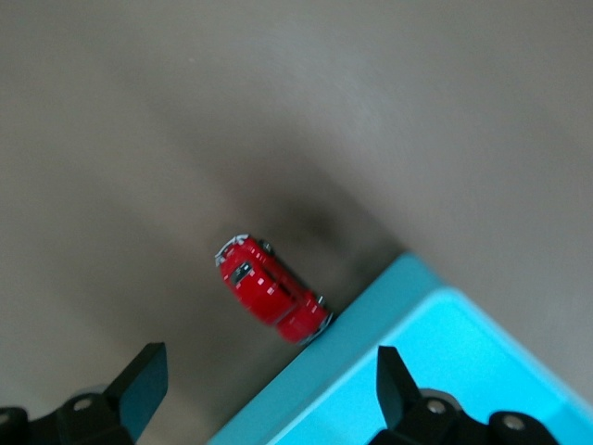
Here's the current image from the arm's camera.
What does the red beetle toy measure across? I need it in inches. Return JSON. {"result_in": 2.0}
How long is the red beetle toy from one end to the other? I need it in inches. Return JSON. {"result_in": 4.5}
